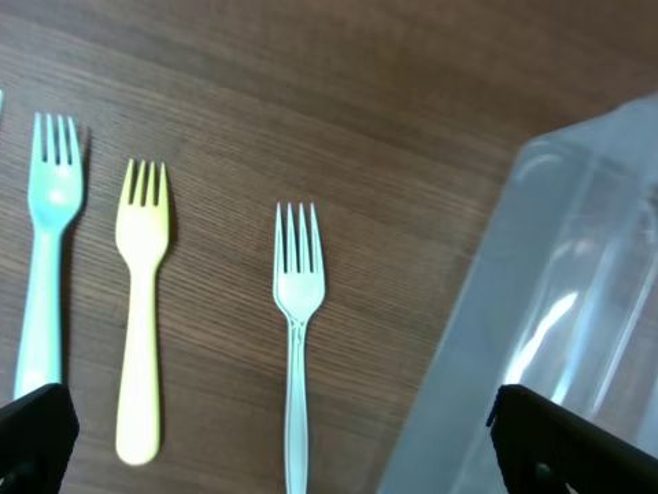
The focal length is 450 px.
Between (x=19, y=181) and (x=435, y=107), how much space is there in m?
0.225

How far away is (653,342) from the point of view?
298 mm

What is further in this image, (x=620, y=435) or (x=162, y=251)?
(x=620, y=435)

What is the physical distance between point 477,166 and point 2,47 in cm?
25.9

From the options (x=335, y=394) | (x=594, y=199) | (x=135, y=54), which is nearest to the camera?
(x=135, y=54)

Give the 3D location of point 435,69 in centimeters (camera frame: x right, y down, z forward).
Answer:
(5.9, -10.0, 25.6)

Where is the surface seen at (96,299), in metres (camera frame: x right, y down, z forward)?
(-0.121, 0.028, 0.222)

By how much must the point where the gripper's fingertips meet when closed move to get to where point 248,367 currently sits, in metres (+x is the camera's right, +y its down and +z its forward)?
(-0.035, 0.032, 0.147)

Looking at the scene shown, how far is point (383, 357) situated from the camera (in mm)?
259

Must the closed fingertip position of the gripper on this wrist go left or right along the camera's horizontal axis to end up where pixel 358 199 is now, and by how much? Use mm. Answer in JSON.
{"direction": "right", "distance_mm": 26}

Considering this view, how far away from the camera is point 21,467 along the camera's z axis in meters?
0.074

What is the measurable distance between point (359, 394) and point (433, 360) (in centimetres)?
4.8

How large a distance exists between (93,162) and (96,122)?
20mm

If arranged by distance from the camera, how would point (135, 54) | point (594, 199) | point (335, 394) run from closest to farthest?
1. point (135, 54)
2. point (335, 394)
3. point (594, 199)

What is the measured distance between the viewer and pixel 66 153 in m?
0.212

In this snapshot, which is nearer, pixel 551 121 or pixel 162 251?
pixel 162 251

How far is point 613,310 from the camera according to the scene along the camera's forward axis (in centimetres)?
29.0

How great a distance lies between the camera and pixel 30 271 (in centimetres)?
21.2

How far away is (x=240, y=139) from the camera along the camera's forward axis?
234 millimetres

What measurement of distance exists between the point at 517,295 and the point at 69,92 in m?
0.272

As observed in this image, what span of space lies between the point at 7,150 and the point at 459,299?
257mm

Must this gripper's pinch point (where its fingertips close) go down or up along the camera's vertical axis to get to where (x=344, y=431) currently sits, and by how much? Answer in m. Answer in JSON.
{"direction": "down", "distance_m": 0.072}

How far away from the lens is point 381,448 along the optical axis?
0.262 metres

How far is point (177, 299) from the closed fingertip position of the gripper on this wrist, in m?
0.154

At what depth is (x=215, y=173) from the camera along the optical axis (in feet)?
0.760

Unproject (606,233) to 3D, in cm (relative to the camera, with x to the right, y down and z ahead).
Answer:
(16.8, -0.8, 28.5)

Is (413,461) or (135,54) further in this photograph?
(413,461)
